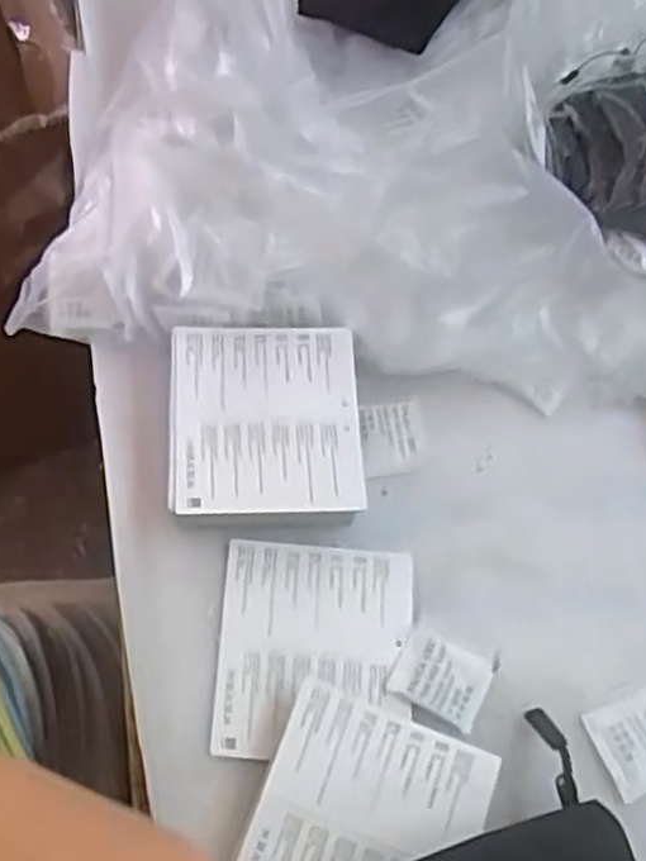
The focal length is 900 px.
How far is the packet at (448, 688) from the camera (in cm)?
41.3
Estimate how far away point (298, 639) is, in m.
0.411
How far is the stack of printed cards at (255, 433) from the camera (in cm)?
44.7
